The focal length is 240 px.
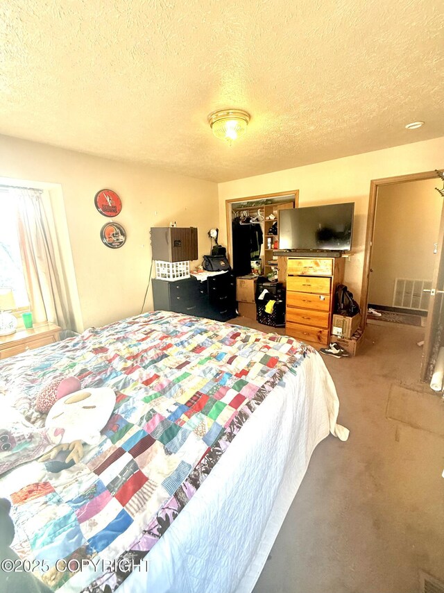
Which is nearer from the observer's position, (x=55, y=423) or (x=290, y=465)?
(x=55, y=423)

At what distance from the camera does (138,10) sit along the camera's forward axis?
103cm

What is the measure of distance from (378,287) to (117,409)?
15.7 ft

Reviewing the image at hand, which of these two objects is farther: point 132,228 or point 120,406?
point 132,228

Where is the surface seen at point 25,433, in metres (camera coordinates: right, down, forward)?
(-0.77, 0.53, 0.95)

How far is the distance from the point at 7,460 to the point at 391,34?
8.11 feet

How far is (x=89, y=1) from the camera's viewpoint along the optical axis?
982mm

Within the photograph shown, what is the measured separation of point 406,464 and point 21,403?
2.31 meters

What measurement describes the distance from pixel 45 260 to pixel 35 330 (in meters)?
0.77

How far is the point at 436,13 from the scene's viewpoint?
1091 mm

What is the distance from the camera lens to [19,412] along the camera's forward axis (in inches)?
43.1

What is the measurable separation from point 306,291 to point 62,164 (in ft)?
10.3

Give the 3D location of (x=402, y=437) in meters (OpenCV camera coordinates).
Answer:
(1.37, 1.06, 1.85)

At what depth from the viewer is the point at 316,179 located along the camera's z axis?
346 centimetres

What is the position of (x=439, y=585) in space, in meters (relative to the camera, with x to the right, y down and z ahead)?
(0.95, 1.27, 1.07)

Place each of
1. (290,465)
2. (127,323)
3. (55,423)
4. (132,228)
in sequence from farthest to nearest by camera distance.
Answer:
(132,228)
(127,323)
(290,465)
(55,423)

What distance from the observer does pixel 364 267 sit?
333cm

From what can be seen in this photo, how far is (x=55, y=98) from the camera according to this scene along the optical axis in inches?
63.1

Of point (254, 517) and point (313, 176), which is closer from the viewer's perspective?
point (254, 517)

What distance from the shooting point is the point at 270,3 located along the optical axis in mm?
1028

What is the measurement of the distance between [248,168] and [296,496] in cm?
364

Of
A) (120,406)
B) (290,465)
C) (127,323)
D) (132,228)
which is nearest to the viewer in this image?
(120,406)

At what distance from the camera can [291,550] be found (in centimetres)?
121
